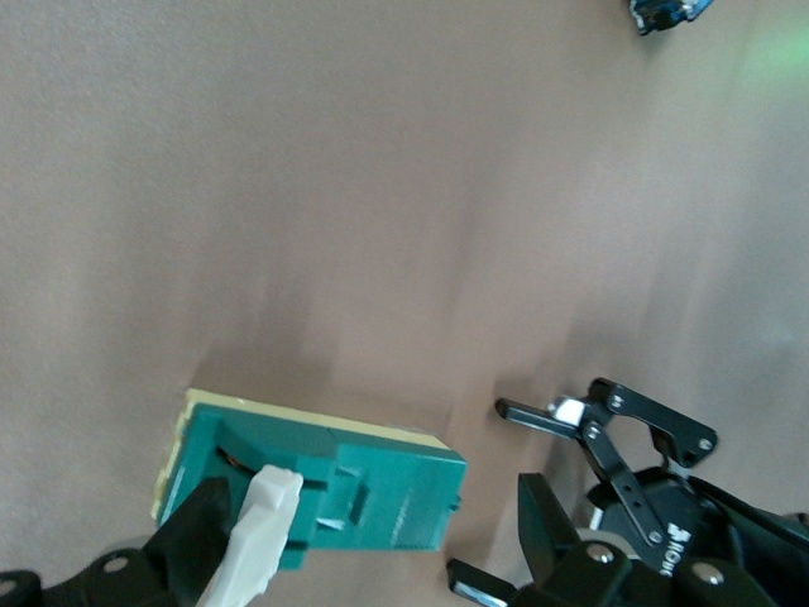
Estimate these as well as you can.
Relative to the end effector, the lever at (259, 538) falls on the left.
